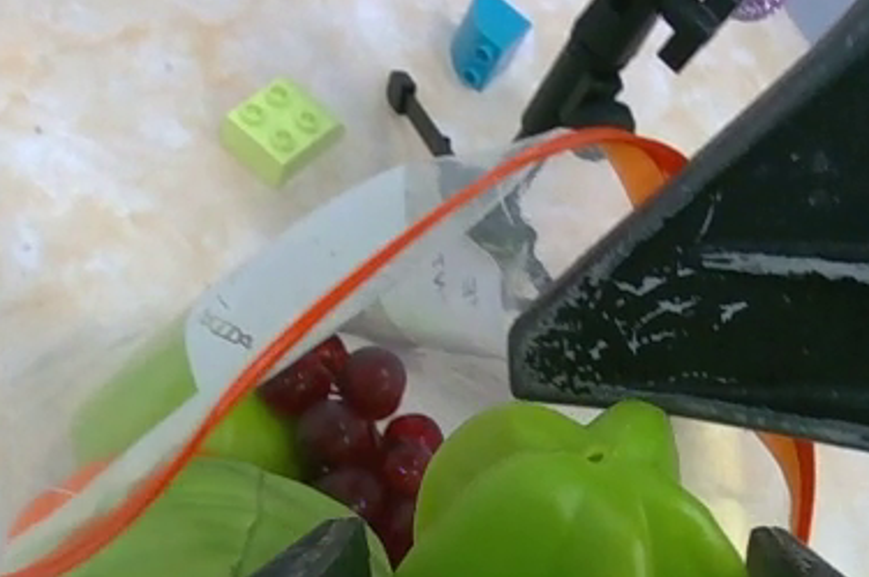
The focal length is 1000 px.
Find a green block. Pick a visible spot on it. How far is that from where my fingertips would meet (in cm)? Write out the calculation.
Where the fingertips would meet: at (550, 554), depth ≈ 14.9 cm
Green block: at (283, 125), depth ≈ 42.4 cm
Ahead = object depth − fingertip depth = 42.4 − 14.9 = 27.5 cm
Right of the fingertips ≈ -11.3 cm
Down from the fingertips ≈ -14.7 cm
Distance = √(ahead² + right² + down²) = √(27.5² + (-11.3)² + (-14.7)²) = 33.2 cm
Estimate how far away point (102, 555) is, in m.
0.18
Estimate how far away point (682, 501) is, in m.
0.13
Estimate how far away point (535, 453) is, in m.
0.13
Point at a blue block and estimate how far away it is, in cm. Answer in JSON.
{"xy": [491, 33], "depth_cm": 48.4}
